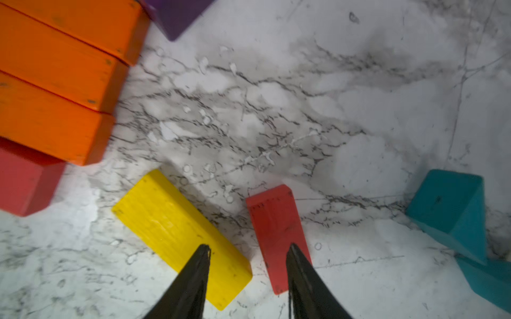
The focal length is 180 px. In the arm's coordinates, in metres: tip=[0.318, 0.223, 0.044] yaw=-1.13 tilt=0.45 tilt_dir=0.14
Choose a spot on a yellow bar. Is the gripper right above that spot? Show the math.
Yellow bar: at (153, 209)
Spot straight below the gripper: (244, 230)
Error right in the picture ≈ -0.055 m
Error up in the picture ≈ 0.021 m
Picture right, in the arm's axes = (cos(yaw), sin(yaw)) = (cos(-1.13), sin(-1.13)) = (0.427, -0.904)
Picture up, in the arm's axes = (-sin(yaw), cos(yaw)) = (0.904, 0.427)
Move = error right × picture right + error up × picture up = -0.055 × (0.427, -0.904) + 0.021 × (0.904, 0.427) = (-0.005, 0.059) m
Goal = tip + move = (0.318, 0.223) + (-0.005, 0.059) = (0.313, 0.282) m
Distance to move = √((-0.005)² + 0.059²) = 0.059 m
Lined up (within 0.02 m)? 0.059 ≥ 0.02, so no
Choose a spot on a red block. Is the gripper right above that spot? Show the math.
Red block: at (272, 206)
Spot straight below the gripper: (244, 230)
Error right in the picture ≈ 0.015 m
Error up in the picture ≈ 0.020 m
Picture right, in the arm's axes = (cos(yaw), sin(yaw)) = (cos(-1.13), sin(-1.13)) = (0.427, -0.904)
Picture up, in the arm's axes = (-sin(yaw), cos(yaw)) = (0.904, 0.427)
Move = error right × picture right + error up × picture up = 0.015 × (0.427, -0.904) + 0.020 × (0.904, 0.427) = (0.024, -0.005) m
Goal = tip + move = (0.318, 0.223) + (0.024, -0.005) = (0.342, 0.218) m
Distance to move = √(0.024² + (-0.005)²) = 0.025 m
Lined up (within 0.02 m)? 0.025 ≥ 0.02, so no
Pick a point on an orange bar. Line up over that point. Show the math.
Orange bar: at (45, 122)
Spot straight below the gripper: (244, 230)
Error right in the picture ≈ -0.108 m
Error up in the picture ≈ 0.066 m
Picture right, in the arm's axes = (cos(yaw), sin(yaw)) = (cos(-1.13), sin(-1.13)) = (0.427, -0.904)
Picture up, in the arm's axes = (-sin(yaw), cos(yaw)) = (0.904, 0.427)
Move = error right × picture right + error up × picture up = -0.108 × (0.427, -0.904) + 0.066 × (0.904, 0.427) = (0.014, 0.126) m
Goal = tip + move = (0.318, 0.223) + (0.014, 0.126) = (0.332, 0.349) m
Distance to move = √(0.014² + 0.126²) = 0.127 m
Lined up already (within 0.02 m)? 0.127 ≥ 0.02, so no
